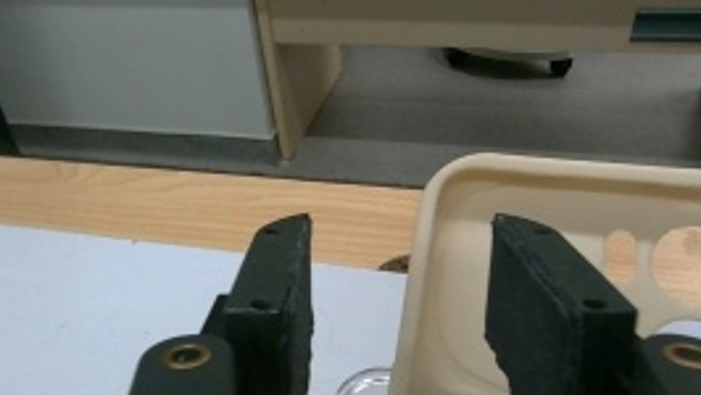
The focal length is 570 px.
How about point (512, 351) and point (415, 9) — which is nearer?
point (512, 351)

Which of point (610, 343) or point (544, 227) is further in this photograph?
point (544, 227)

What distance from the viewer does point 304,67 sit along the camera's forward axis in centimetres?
159.1

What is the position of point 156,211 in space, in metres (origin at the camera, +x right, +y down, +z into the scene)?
(-0.120, 0.009, 0.355)

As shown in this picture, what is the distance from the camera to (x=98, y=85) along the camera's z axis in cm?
152.0

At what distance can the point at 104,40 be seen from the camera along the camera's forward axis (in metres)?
1.44

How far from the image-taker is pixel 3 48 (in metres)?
1.52

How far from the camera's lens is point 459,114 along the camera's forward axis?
1.69m

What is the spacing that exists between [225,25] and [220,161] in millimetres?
368

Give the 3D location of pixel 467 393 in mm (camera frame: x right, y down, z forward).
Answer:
(26, 43, 124)

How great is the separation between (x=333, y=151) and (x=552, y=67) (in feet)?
2.59

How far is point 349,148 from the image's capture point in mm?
1577

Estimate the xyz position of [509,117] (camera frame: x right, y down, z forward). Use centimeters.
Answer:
(45.7, -22.9, 165.4)

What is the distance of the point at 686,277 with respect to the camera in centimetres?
26.0

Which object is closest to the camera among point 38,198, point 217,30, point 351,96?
point 38,198

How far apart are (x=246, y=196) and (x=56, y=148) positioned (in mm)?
1493

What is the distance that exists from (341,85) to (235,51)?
570mm

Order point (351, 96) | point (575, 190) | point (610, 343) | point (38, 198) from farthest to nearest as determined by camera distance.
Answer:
point (351, 96) > point (38, 198) > point (575, 190) > point (610, 343)

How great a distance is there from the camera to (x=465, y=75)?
1908 mm

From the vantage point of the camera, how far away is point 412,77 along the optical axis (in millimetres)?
1909

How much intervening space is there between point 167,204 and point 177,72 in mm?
1171

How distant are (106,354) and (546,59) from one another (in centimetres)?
182.5

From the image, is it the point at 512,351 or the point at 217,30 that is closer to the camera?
the point at 512,351
